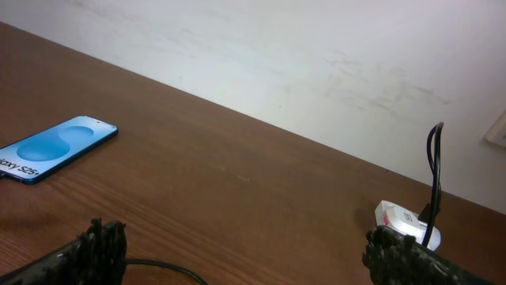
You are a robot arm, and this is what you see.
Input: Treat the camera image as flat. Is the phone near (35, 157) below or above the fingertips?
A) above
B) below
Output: A) above
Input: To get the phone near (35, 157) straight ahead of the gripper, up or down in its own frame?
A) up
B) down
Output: B) down
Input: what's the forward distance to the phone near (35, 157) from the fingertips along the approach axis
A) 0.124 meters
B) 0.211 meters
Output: B) 0.211 meters
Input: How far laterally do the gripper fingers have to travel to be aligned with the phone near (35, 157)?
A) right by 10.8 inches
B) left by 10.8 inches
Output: B) left by 10.8 inches
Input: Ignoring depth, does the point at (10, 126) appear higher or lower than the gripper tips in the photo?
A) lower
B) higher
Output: B) higher
